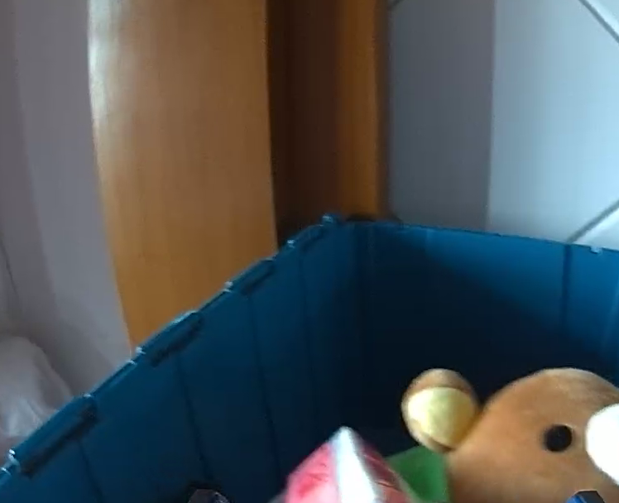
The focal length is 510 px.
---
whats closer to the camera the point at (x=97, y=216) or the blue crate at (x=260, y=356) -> The blue crate at (x=260, y=356)
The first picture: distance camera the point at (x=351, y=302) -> About 62.1 centimeters
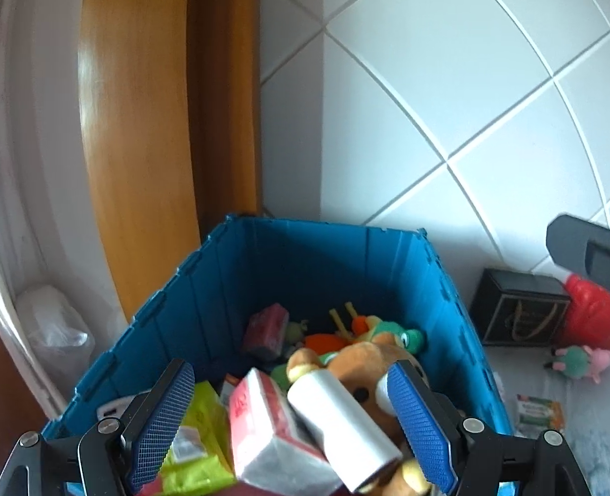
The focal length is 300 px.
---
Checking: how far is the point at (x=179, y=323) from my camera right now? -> About 38.0 centimeters
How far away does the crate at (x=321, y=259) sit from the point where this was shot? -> About 64.1 centimeters
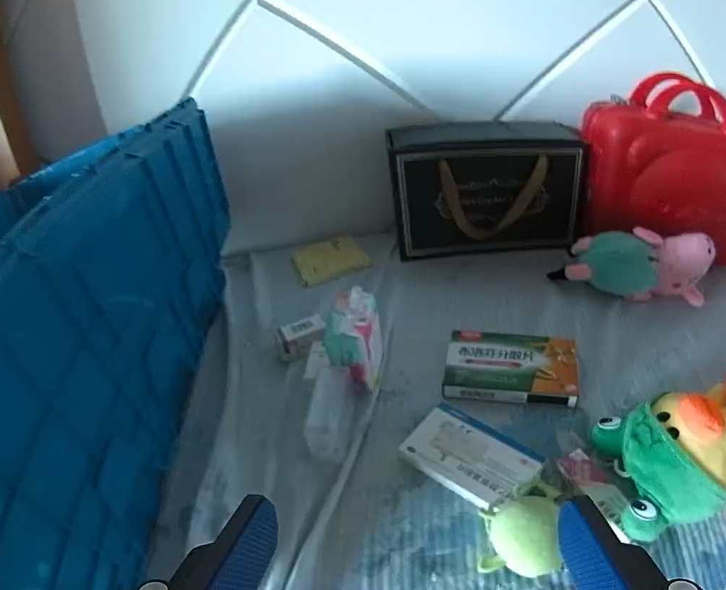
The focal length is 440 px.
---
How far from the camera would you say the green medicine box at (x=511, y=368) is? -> About 44.1 centimeters
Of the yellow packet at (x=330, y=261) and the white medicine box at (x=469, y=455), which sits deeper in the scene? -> The yellow packet
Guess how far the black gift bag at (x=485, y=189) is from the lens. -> About 58.8 centimeters
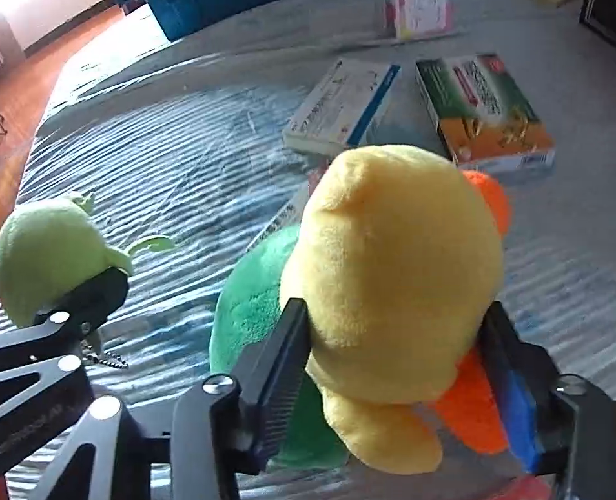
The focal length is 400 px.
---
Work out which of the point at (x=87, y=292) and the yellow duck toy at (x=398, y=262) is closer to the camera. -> The yellow duck toy at (x=398, y=262)
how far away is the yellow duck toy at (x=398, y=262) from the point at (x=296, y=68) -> About 37.1 centimeters
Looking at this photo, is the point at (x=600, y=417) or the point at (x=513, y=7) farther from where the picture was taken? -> The point at (x=513, y=7)
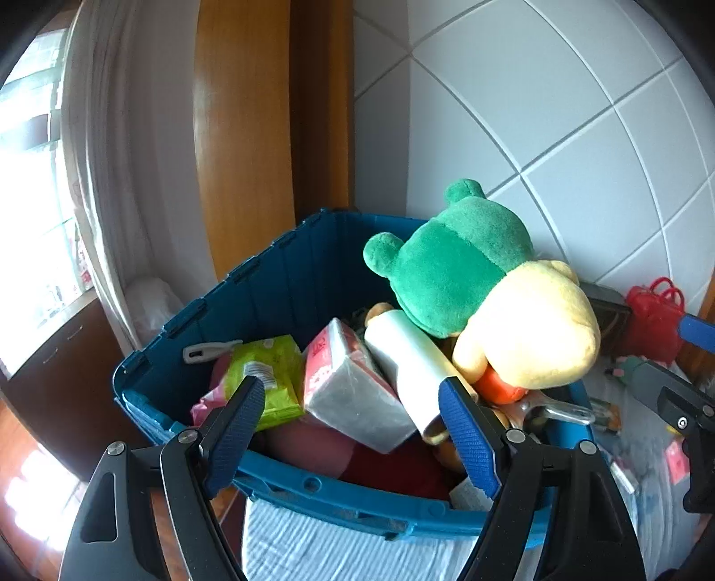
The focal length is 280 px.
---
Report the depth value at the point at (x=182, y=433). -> About 7.0 centimeters
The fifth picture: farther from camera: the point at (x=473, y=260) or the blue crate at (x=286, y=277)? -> The blue crate at (x=286, y=277)
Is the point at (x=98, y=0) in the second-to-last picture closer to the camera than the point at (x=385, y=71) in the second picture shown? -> Nope
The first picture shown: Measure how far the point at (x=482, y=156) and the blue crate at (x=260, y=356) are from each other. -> About 41.9 centimeters
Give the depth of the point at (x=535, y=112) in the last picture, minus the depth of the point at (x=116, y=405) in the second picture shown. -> 21.5 centimeters
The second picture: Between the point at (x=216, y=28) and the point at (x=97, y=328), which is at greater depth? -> The point at (x=97, y=328)
